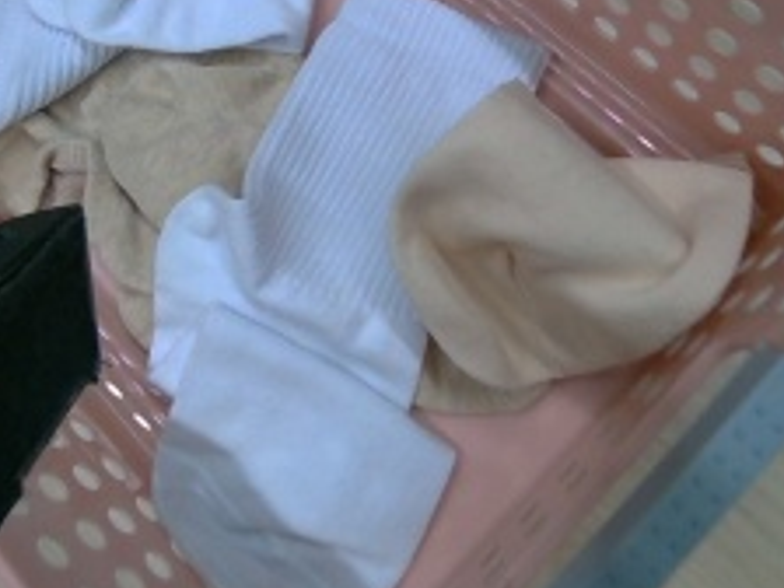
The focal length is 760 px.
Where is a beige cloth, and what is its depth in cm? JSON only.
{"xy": [565, 246], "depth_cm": 18.4}
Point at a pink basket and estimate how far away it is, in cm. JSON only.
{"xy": [719, 61], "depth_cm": 19.9}
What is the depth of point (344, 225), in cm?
22.8
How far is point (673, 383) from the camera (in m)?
0.181
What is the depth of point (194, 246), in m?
0.224
